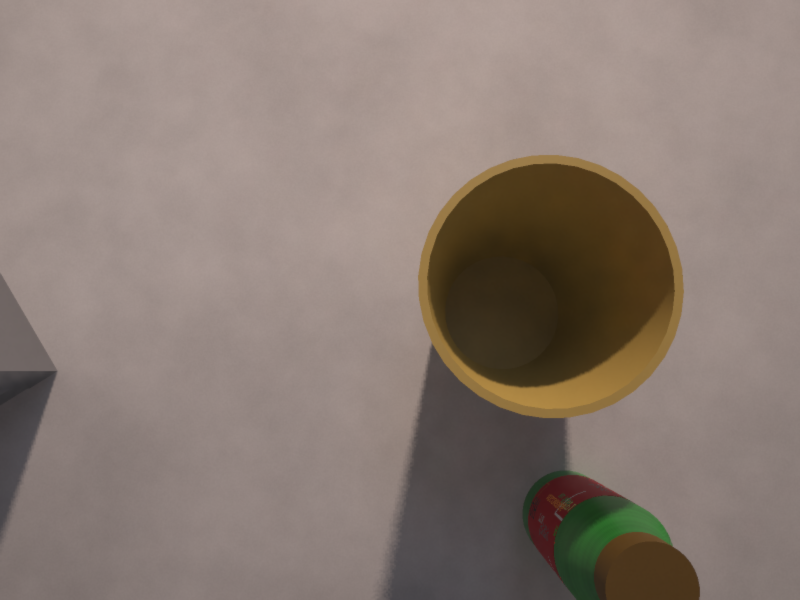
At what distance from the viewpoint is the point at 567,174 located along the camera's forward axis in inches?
9.38

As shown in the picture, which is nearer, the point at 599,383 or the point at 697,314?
the point at 599,383

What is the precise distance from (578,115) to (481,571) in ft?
0.76

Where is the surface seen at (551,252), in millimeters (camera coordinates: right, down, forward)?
(69, -22, 311)

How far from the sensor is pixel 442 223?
229mm

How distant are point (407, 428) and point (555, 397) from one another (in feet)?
0.36

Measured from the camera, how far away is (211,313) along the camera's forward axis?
34.1 centimetres

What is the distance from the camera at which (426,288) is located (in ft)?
0.74

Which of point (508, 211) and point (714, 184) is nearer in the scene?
point (508, 211)

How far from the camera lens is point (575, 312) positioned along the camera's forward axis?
1.031ft

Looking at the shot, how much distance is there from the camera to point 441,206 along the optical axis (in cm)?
34.7

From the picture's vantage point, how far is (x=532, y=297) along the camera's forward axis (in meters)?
0.34

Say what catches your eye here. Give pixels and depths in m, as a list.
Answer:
- bottle (604, 542): 0.235 m

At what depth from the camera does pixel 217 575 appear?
32.8 centimetres

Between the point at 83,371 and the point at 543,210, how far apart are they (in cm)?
23.4

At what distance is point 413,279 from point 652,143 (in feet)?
0.46

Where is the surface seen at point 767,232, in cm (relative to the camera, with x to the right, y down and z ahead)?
(18.5, -3.4, 34.5)

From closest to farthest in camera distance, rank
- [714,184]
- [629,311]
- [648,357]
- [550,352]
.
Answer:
[648,357] → [629,311] → [550,352] → [714,184]
